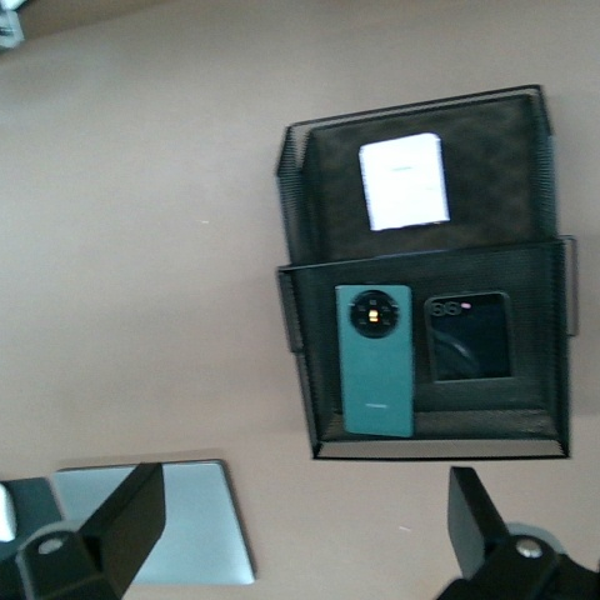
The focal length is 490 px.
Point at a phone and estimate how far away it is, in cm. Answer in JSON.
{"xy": [374, 313], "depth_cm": 45.5}
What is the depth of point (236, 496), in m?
0.714
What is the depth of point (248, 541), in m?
0.732
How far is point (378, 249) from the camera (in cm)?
57.4
